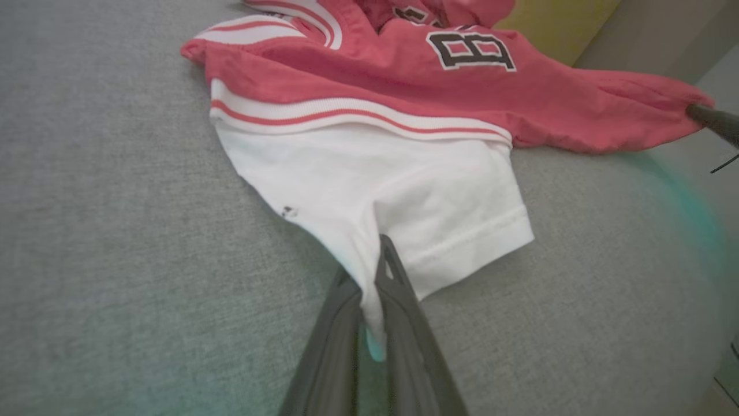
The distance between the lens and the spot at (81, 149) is 10 cm.
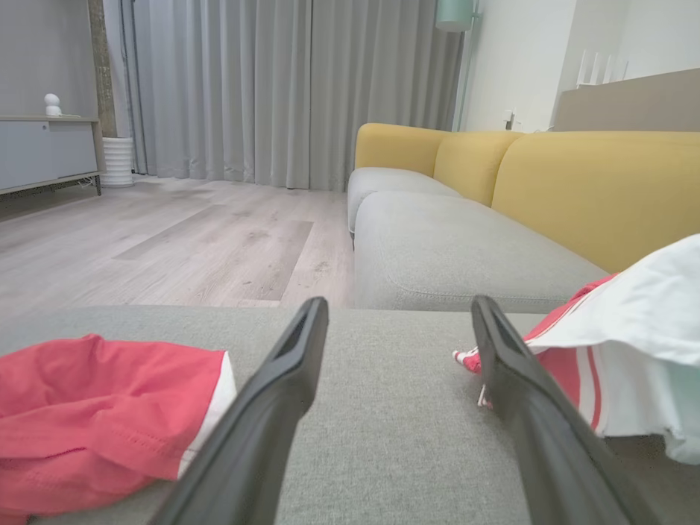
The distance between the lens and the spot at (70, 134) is 234 cm.
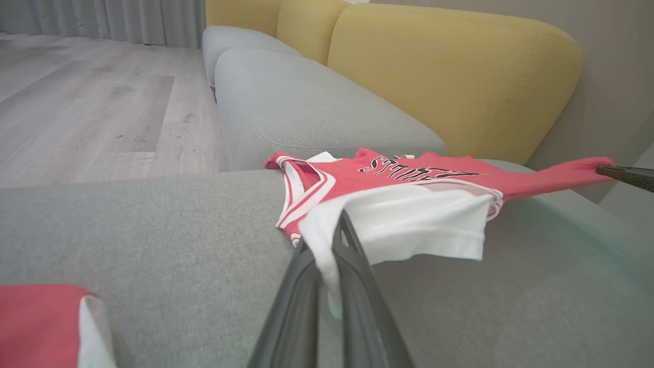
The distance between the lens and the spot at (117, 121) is 112 cm.
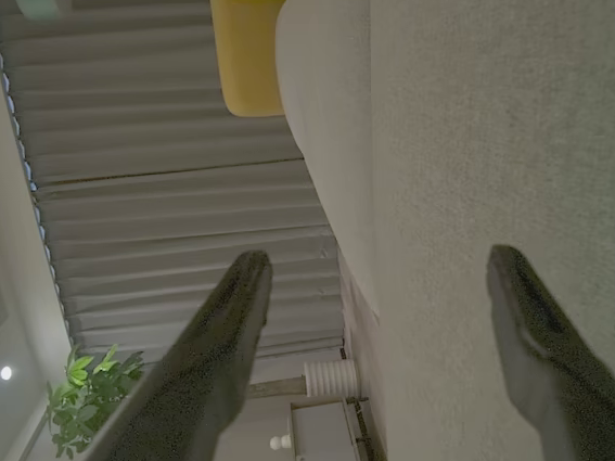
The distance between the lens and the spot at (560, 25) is 14 cm.
